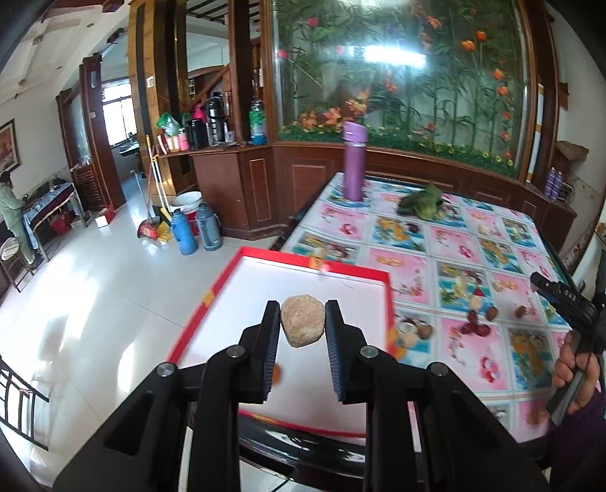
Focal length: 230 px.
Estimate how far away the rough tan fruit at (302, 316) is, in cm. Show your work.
Physical size ≈ 2.6 cm
Endpoints: (300, 295), (306, 345)
Size in pixels = √((306 − 300)² + (345 − 295)²) = 50 px
Depth = focal length × physical size ÷ size in pixels = 230 × 2.6 ÷ 50 = 12.0 cm
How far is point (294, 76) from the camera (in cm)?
121.7
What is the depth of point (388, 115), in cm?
121.5
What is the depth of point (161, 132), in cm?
149.8
